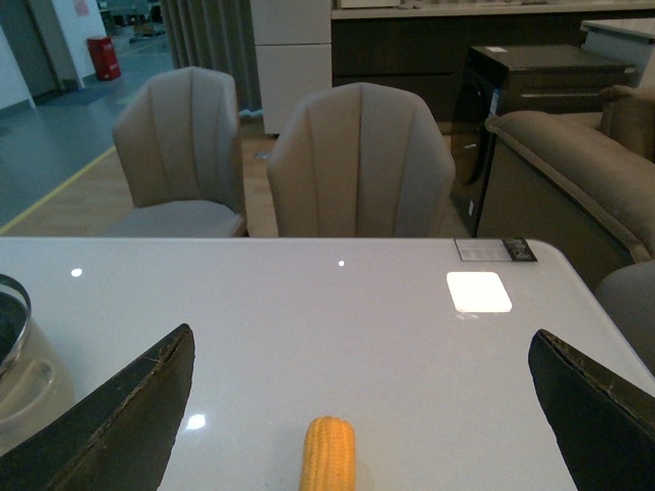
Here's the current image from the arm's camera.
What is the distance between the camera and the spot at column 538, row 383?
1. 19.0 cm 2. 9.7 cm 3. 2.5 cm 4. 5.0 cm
2.
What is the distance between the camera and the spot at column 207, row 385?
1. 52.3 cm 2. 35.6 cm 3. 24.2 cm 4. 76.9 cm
1.
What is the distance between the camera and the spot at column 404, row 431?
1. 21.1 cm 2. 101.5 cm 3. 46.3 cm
3.
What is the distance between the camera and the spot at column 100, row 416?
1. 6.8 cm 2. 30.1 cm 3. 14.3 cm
1.
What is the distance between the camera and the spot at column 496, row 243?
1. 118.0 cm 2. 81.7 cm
2.
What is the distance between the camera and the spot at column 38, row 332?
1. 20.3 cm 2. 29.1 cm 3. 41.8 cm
3.
